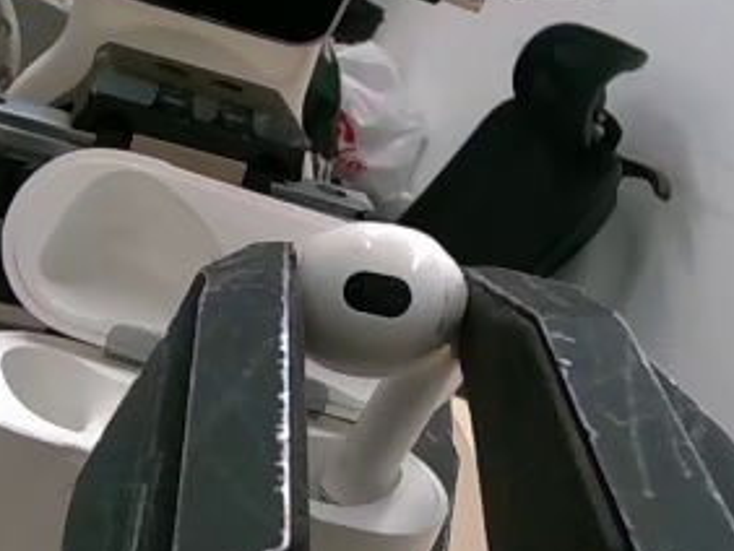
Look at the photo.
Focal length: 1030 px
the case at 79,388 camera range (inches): 4.7
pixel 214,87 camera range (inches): 6.9
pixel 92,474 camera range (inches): 2.6
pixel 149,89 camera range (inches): 6.5
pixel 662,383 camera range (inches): 2.9
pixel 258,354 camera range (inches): 3.0
